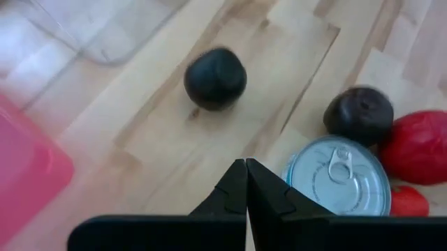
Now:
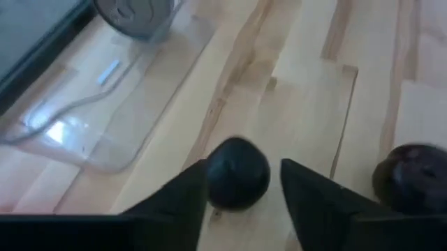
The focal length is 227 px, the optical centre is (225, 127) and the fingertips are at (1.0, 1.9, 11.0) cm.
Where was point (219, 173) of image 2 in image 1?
[203, 71]
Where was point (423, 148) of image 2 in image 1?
[367, 90]
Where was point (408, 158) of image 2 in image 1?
[354, 95]
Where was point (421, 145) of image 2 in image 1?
[366, 88]
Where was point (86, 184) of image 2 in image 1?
[80, 70]
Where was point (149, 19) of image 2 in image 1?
out of view
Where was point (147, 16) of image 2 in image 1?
out of view
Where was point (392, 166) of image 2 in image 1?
[340, 99]
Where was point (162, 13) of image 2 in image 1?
out of view
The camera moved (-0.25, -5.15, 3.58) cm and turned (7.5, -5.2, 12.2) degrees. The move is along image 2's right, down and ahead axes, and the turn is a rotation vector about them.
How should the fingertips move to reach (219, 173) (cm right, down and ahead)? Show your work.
In image 1: (203, 71)
Lens distortion: small
With the camera's turn undone = (203, 71) rotated by (-7.5, 5.2, -12.2) degrees = (216, 105)
Parallax in y = 105 - 173 = -68 px
Pixels from centre = 105 - 127 = -22 px
Depth = (focal length × move down - pixels from centre × move ahead) / parallax = (227 × (-5.15) - (-22) × 3.58) / (-68) = (-1169.05 - (-78.76)) / (-68) = -1090.29 / (-68) = 16.0 cm
Right of the camera = (x - centre x) × depth / focal length = (219 - 225) × 16.0 / 227 = -0.4 cm
Down from the camera = (y - centre y) × depth / focal length = (173 - 127) × 16.0 / 227 = 3.2 cm
Offset = (right, down, depth) - fingertips = (-0.4, 3.2, 16.0) - (1.0, 1.9, 11.0) = (-1.4, 1.3, 5.0) cm
Between the fingers? no
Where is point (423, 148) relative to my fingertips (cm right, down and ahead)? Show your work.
In image 1: (367, 90)
Lens distortion: small
With the camera's turn undone = (367, 90) rotated by (-7.5, 5.2, -12.2) degrees = (385, 86)
Parallax in y = 86 - 148 = -62 px
Pixels from centre = 86 - 127 = -41 px
Depth = (focal length × move down - pixels from centre × move ahead) / parallax = (227 × (-5.15) - (-41) × 3.58) / (-62) = (-1169.05 - (-146.78)) / (-62) = -1022.27 / (-62) = 16.5 cm
Right of the camera ≈ 14.6 cm
Down from the camera ≈ 1.6 cm
Offset = (right, down, depth) - fingertips = (14.6, 1.6, 16.5) - (1.0, 1.9, 11.0) = (13.6, -0.3, 5.5) cm
Between the fingers? no
